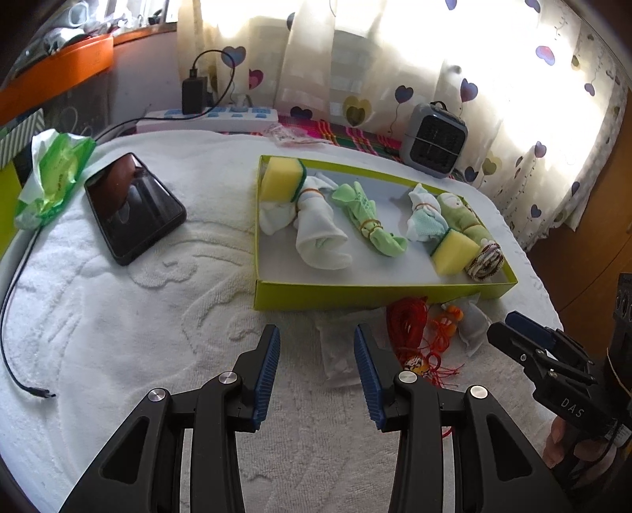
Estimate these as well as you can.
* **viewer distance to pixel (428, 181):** 38.1 centimeters
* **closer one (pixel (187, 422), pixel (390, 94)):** pixel (187, 422)
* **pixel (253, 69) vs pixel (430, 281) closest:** pixel (430, 281)
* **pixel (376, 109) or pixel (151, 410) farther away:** pixel (376, 109)
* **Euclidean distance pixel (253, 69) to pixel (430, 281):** 47.7 centimeters
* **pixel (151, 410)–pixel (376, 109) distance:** 56.7 centimeters
